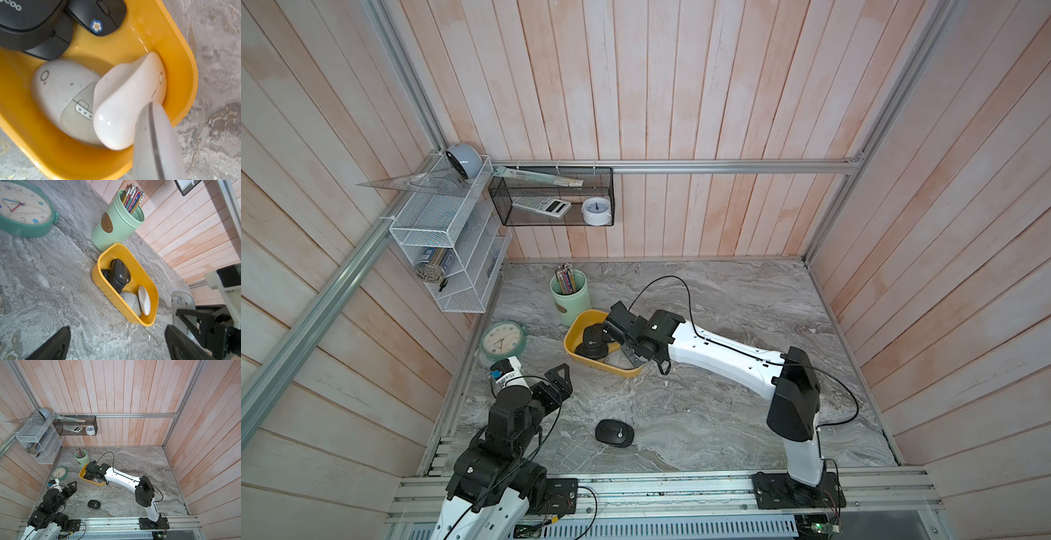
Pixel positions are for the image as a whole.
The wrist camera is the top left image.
Prompt: What's the camera's distance to the surface at (28, 63) (cm)?
Response: The surface at (28, 63) sits about 22.4 centimetres away.

Prompt: What's the camera's distance to the surface at (90, 23) (cm)?
Response: The surface at (90, 23) sits about 21.7 centimetres away.

Prompt: What's the camera's distance to the surface at (72, 31) (cm)?
Response: The surface at (72, 31) sits about 23.6 centimetres away.

Prompt: What's the camera's distance to the surface at (190, 161) (cm)?
Response: The surface at (190, 161) sits about 24.4 centimetres away.

